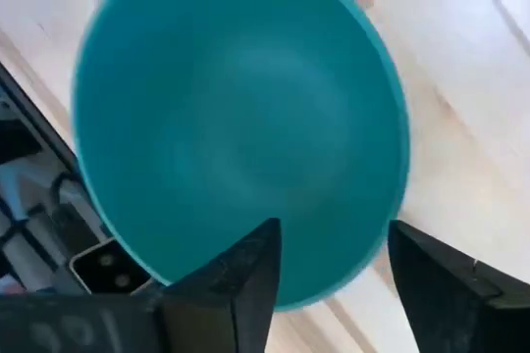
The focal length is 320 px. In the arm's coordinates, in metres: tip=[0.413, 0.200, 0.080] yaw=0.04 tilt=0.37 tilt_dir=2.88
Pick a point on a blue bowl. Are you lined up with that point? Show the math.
Blue bowl: pixel (238, 109)
Spot straight below the gripper: (354, 202)
Error right in the picture ≈ -0.069 m
Error up in the picture ≈ 0.038 m
Picture right, in the arm's axes = (cos(yaw), sin(yaw)) = (cos(0.04), sin(0.04)) = (0.999, 0.040)
Picture up, in the arm's axes = (-sin(yaw), cos(yaw)) = (-0.040, 0.999)
Move = error right × picture right + error up × picture up = -0.069 × (0.999, 0.040) + 0.038 × (-0.040, 0.999) = (-0.070, 0.035) m
Goal = tip + move = (0.413, 0.200) + (-0.070, 0.035) = (0.343, 0.235) m
Distance to move = √((-0.070)² + 0.035²) = 0.078 m
Lined up (within 0.02 m)? 0.078 ≥ 0.02, so no
